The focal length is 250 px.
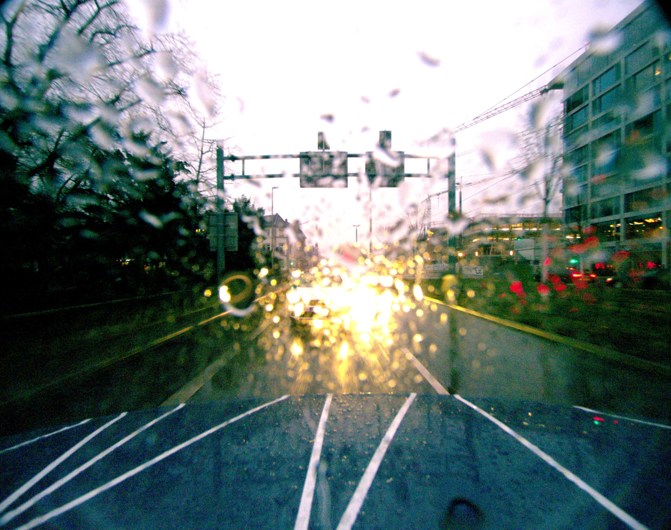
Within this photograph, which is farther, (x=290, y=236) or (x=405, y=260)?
(x=290, y=236)

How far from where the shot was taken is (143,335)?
5893mm

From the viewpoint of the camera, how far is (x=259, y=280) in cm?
1896

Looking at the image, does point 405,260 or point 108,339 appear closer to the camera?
point 108,339

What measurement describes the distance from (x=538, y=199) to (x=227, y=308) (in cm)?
1160

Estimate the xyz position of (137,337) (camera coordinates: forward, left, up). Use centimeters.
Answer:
(578, 473, -172)

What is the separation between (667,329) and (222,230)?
47.8 feet

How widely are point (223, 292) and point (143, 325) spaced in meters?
4.67

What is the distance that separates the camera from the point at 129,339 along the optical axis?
5548mm

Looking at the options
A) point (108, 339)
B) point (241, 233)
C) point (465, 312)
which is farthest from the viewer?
point (241, 233)

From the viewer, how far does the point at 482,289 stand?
15589 millimetres

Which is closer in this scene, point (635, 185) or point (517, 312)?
point (517, 312)

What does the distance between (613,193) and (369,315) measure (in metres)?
48.0

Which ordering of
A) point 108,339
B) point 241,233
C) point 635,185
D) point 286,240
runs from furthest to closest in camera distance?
point 286,240, point 635,185, point 241,233, point 108,339

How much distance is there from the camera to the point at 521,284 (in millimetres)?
19549

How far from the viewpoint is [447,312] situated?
8.66 m

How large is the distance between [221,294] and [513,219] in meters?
86.7

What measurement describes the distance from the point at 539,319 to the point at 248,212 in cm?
1979

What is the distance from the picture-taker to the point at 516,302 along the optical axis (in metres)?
10.2

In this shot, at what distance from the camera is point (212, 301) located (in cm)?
954

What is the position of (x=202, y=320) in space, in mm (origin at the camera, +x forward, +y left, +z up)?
(8601, 4715, -1947)

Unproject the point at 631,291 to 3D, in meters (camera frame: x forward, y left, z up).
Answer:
(14.44, -17.00, -1.53)

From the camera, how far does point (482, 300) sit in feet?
36.2
